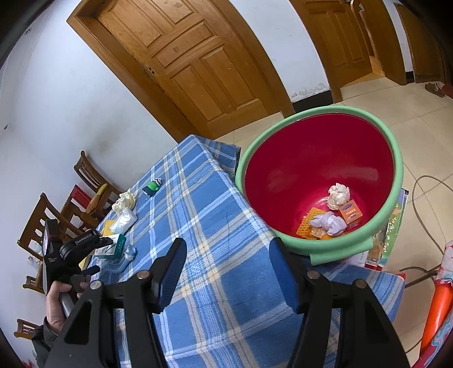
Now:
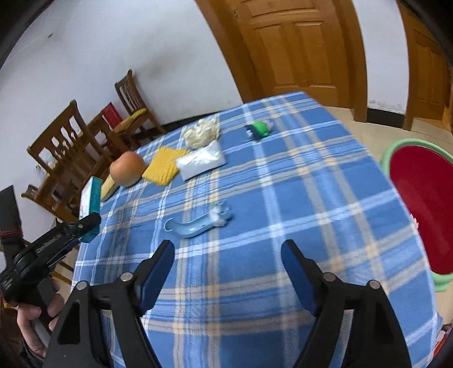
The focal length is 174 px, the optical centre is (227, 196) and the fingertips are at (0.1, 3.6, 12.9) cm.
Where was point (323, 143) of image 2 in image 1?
[186, 179]
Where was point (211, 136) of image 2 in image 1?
[130, 203]
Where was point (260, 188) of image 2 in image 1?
[149, 229]
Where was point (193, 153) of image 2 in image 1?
[117, 220]
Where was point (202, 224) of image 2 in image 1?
[124, 262]
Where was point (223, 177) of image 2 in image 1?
[135, 229]
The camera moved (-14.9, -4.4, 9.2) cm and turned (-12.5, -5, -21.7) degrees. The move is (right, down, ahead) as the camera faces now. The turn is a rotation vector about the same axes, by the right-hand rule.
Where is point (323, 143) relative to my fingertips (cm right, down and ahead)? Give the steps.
In image 1: (186, 179)
Lens distortion: too large to triangulate
Estimated depth ≈ 20.3 cm
Right of the camera ≈ 13.2 cm
Down from the camera ≈ -7.3 cm
Offset = (right, down, depth) − fingertips = (13.2, -7.3, 20.3) − (0.1, 3.6, 12.9) = (13.1, -10.9, 7.4) cm
Is that point where the fingertips would close? no
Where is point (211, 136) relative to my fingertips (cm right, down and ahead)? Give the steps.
In image 1: (130, 203)
Lens distortion: too large to triangulate
Estimated depth ≈ 27.7 cm
Right of the camera ≈ -2.6 cm
Down from the camera ≈ -10.1 cm
Offset = (right, down, depth) − fingertips = (-2.6, -10.1, 27.7) − (0.1, 3.6, 12.9) = (-2.7, -13.7, 14.8) cm
Is that point where the fingertips would close? no
